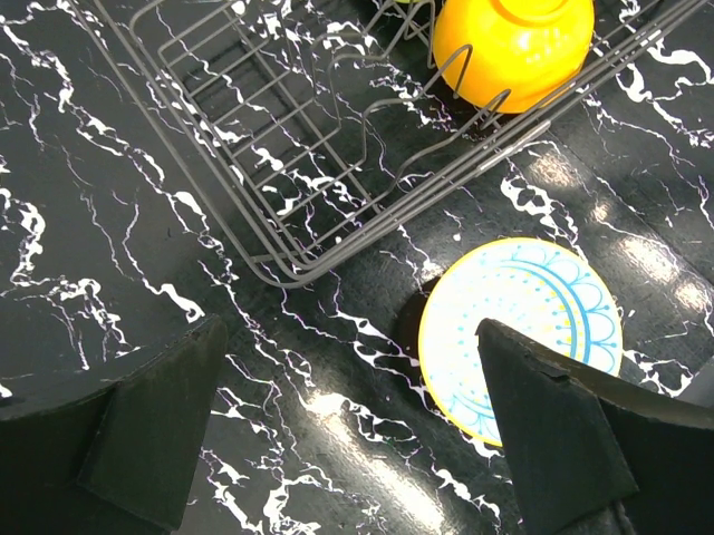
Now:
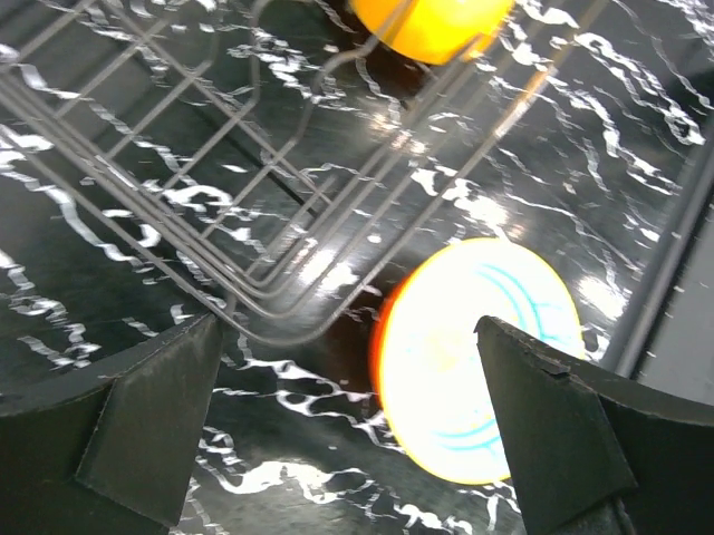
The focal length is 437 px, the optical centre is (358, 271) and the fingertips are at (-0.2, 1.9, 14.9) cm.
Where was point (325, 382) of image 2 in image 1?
[393, 344]
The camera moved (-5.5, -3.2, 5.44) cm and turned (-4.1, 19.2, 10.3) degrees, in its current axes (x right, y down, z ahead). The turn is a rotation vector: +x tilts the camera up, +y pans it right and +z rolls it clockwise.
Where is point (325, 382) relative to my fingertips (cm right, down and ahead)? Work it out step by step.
Match in image 1: (393, 344)
Lens distortion: small
Without the rotation = (393, 344) rotated by (4.1, -19.2, -10.3) degrees = (255, 319)
Disparity in x = 255 − 325 = -70 px
Pixels from centre = 255 − 358 = -103 px
Depth = (focal length × move right − pixels from centre × move ahead) / disparity = (437 × (-5.5) − (-103) × 5.44) / (-70) = (-2403.5 − (-560.32)) / (-70) = -1843.18 / (-70) = 26.3 cm
Right of the camera = (x − centre x) × depth / focal length = (325 − 358) × 26.3 / 437 = -2.0 cm
Down from the camera = (y − centre y) × depth / focal length = (382 − 271) × 26.3 / 437 = 6.7 cm
From the fingertips = (right, down, depth) − fingertips = (-2.0, 6.7, 26.3) − (-0.2, 1.9, 14.9) = (-1.8, 4.8, 11.4) cm
Is that point where the fingertips would close? no
